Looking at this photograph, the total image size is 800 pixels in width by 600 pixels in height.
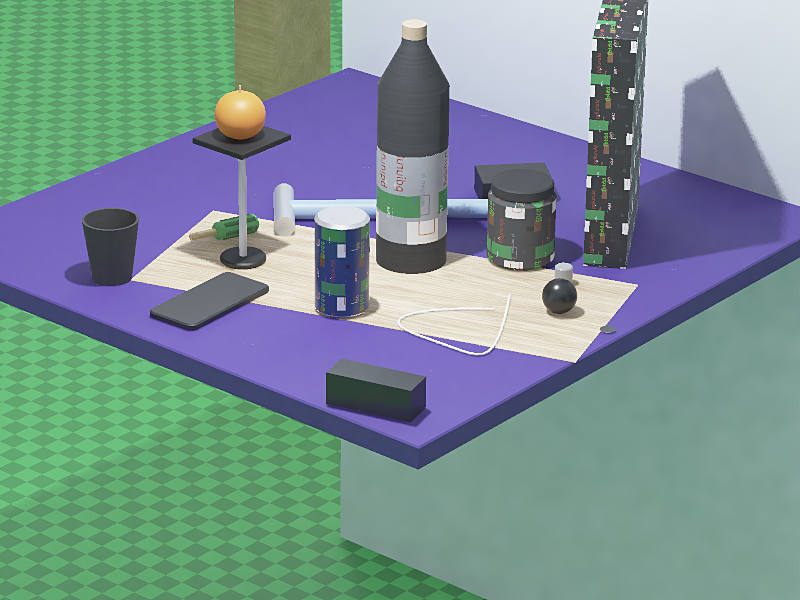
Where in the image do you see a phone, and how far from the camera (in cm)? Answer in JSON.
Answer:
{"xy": [209, 301], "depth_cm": 361.7}

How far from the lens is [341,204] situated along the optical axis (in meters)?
3.854

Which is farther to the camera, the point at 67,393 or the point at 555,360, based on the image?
the point at 67,393

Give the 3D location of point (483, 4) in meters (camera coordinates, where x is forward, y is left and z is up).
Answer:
(4.172, -0.116, 0.409)

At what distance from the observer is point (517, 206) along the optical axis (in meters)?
3.689

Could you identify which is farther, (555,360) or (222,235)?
(222,235)

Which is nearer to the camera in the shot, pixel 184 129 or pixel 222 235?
pixel 222 235

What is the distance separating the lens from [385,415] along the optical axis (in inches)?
132.48

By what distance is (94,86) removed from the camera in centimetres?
649.6

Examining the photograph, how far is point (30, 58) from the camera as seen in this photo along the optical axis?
6649 millimetres

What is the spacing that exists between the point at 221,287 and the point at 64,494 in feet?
4.138

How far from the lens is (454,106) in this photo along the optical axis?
166.95 inches

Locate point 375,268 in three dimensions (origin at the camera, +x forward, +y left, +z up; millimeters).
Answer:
(3731, 30, 39)

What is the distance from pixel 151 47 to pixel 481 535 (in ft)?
8.166

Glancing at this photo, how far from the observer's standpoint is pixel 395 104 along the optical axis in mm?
3629

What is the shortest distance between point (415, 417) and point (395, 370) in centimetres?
6.0

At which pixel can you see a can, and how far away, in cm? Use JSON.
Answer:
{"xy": [341, 262], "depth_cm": 356.2}

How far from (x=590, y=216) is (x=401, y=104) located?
0.283 meters

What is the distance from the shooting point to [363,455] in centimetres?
462.1
